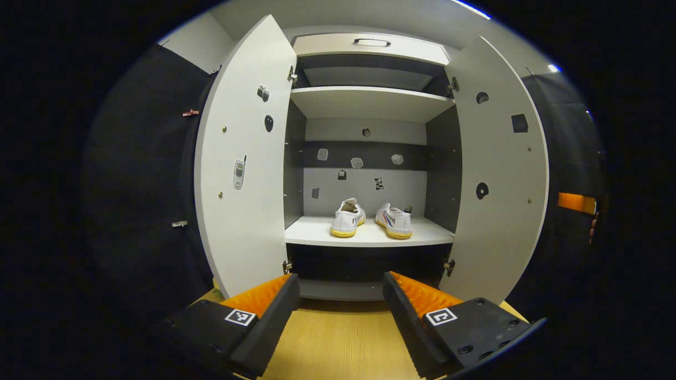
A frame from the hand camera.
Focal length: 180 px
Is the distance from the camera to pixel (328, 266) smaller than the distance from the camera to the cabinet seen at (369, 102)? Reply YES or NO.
NO
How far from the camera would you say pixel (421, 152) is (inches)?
Approximately 25.4 inches
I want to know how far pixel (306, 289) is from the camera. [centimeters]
Approximately 45.6 centimeters
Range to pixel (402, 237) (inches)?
Approximately 16.1 inches
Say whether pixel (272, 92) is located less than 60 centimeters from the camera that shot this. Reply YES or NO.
YES
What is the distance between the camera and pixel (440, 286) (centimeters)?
Approximately 39.8 centimeters
